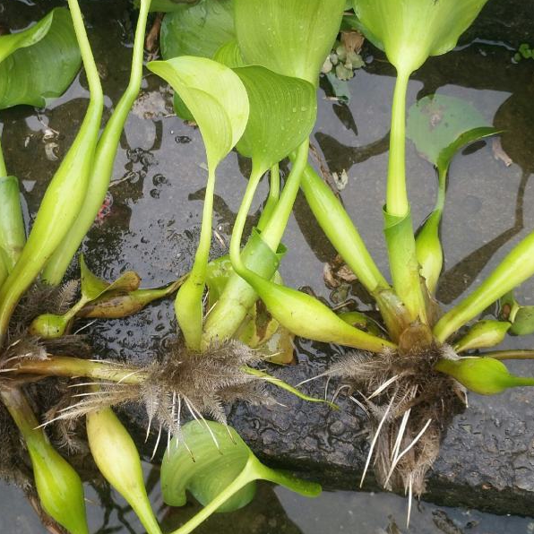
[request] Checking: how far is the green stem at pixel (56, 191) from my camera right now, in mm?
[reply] Around 512 mm.
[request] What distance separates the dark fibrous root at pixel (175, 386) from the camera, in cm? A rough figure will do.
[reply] Around 50 cm.
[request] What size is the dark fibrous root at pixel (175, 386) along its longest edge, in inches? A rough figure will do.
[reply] Around 4 in.
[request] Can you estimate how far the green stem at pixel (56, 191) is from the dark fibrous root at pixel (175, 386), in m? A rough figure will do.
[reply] Around 0.10 m.
